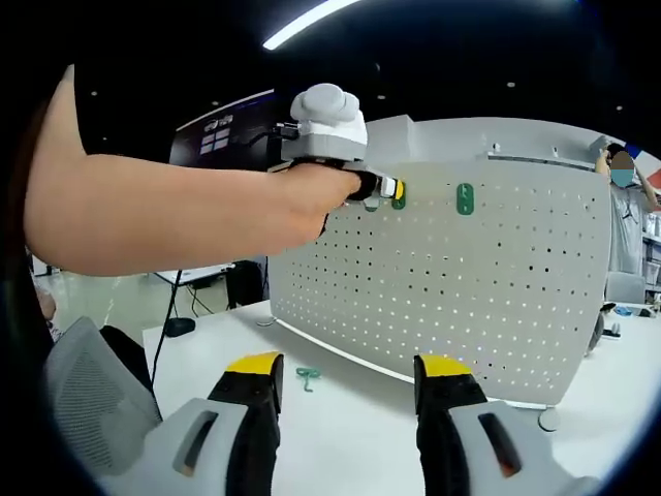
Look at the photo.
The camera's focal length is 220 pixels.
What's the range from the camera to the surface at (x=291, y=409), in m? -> Approximately 0.262 m.
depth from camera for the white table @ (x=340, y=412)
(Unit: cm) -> Approximately 26.4 cm.
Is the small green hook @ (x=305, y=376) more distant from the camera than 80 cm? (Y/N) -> N
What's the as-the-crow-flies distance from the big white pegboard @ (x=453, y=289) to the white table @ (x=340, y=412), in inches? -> Somewhere around 9.8 in.
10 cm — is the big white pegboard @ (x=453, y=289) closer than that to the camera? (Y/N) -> N
